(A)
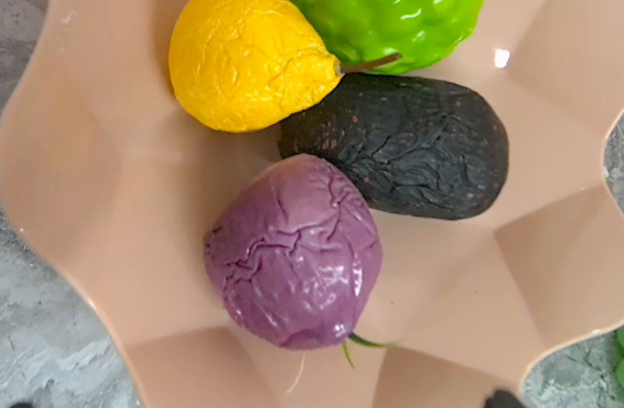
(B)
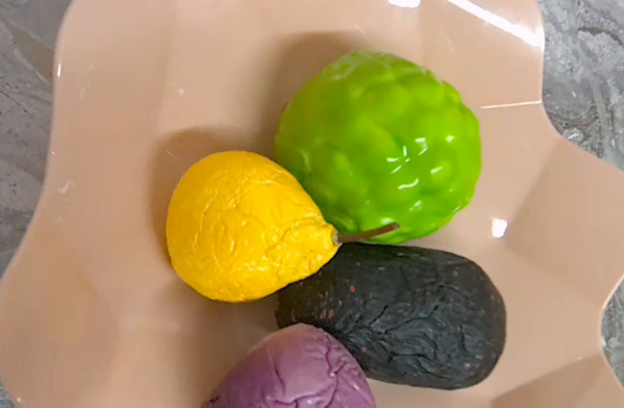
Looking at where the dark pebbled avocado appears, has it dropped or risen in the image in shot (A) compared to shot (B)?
Risen.
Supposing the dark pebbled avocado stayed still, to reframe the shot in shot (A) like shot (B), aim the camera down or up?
Up.
